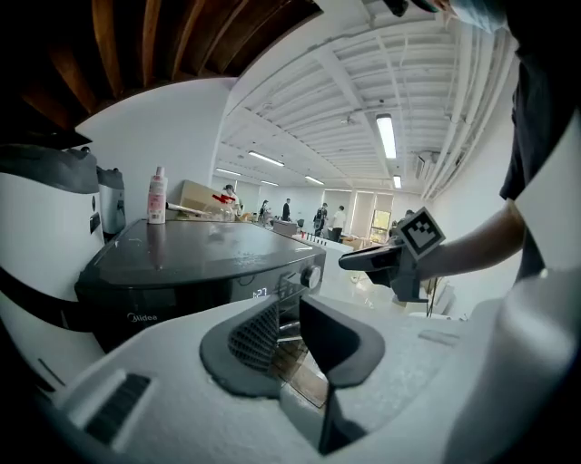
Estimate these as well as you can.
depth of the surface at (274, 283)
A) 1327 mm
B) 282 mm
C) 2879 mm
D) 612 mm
B

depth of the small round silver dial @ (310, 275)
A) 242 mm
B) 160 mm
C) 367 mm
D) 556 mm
C

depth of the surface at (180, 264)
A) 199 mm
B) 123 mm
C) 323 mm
A

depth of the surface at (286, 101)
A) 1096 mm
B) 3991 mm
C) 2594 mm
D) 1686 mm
D

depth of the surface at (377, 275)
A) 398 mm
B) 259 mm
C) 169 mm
B

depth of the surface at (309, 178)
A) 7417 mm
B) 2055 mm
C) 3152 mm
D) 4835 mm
D

